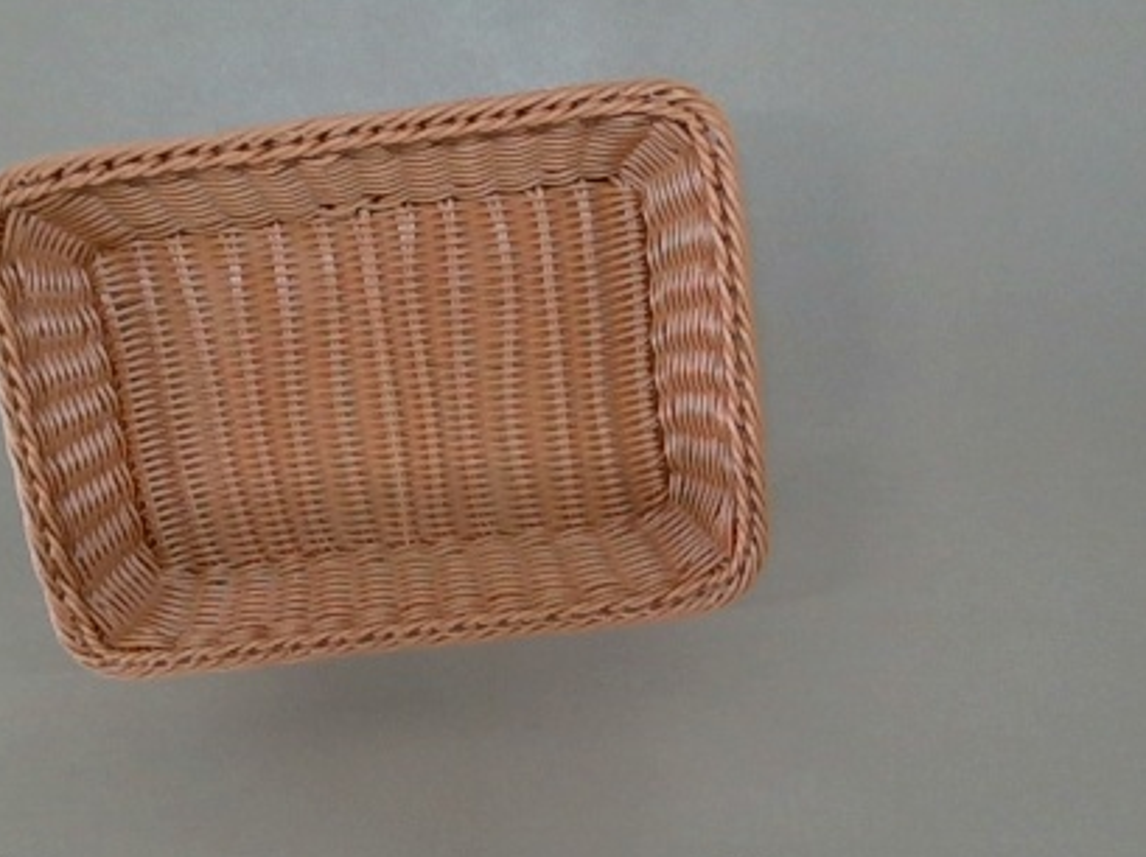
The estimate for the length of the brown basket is 34.1 cm.
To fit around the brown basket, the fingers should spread 23.9 cm.
